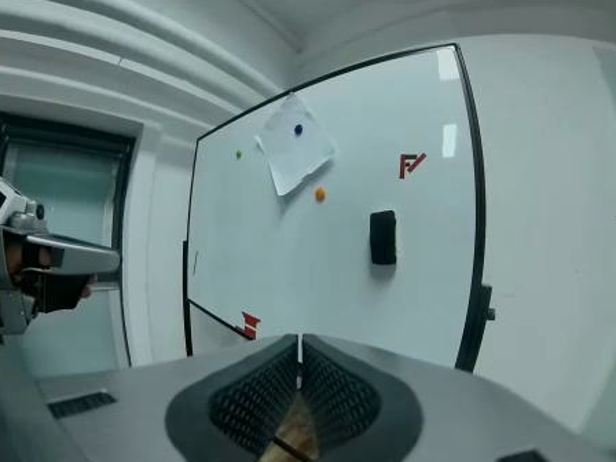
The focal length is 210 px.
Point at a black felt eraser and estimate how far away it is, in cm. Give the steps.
Position in the image: (382, 223)
Endpoints: (382, 212), (384, 264)
Span in the image = √((384 - 382)² + (264 - 212)²) = 52 px
Actual span ≈ 11.1 cm
Distance from the camera = focal length × actual span / span in the image = 210 × 11.1 / 52 = 44.8 cm
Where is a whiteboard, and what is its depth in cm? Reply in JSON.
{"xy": [288, 261], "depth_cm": 61.4}
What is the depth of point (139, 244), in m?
0.994
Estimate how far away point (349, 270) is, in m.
0.494
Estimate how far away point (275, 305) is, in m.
0.635
